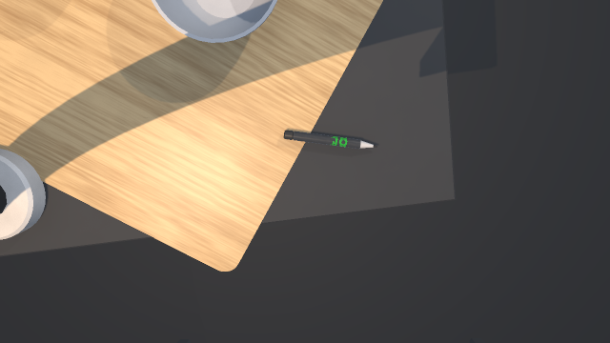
**Between the pen at (326, 139) and the point at (442, 222), what's the distance, in m? Return JSON.**
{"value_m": 1.12}

**Please compare the point at (280, 318) and the pen at (326, 139) and say which is nearer to the camera. Return JSON.**
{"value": "pen at (326, 139)"}

**Let me know the depth of the point at (507, 220). I need it in m. Return JSON.**
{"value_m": 1.36}

**How far back from the lens is the point at (579, 92), in m? Return JSON.**
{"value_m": 1.27}

**Camera-wise, the point at (442, 222) or the point at (225, 135), which is closer? Return JSON.**
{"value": "point at (225, 135)"}

